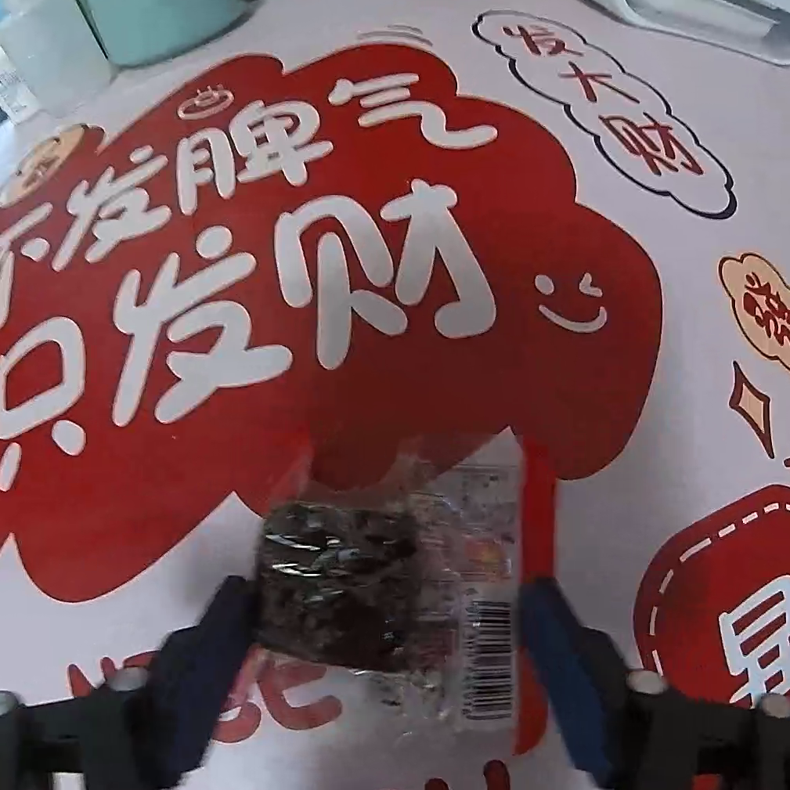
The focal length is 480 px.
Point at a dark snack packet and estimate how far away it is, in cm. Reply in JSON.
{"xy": [339, 573], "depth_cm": 11.2}
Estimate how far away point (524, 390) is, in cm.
13.7
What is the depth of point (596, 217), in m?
0.15
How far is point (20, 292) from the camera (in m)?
0.17
